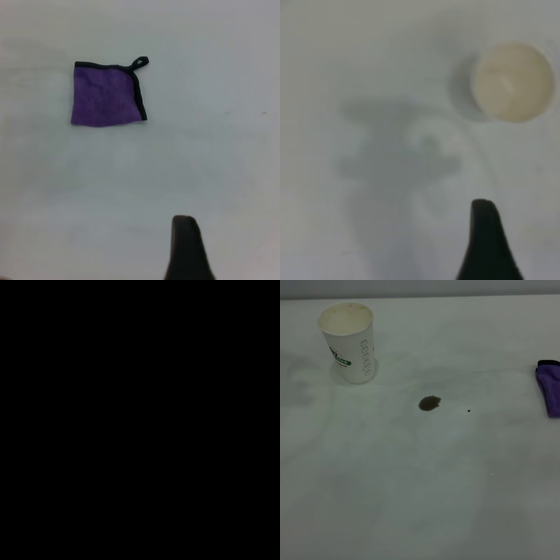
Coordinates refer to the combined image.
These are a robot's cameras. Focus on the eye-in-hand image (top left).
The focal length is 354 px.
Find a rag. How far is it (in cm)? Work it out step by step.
Location: (107, 95)
Opposite edges: (73, 90), (140, 92)
Span in the image = sqrt((140 - 73)^2 + (92 - 90)^2) = 67 px
Actual span: about 10.7 cm
Depth = focal length * actual span / span in the image = 354 * 10.7 / 67 = 56.5 cm
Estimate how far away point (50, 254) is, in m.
0.46
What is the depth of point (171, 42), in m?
0.64
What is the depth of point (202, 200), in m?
0.49
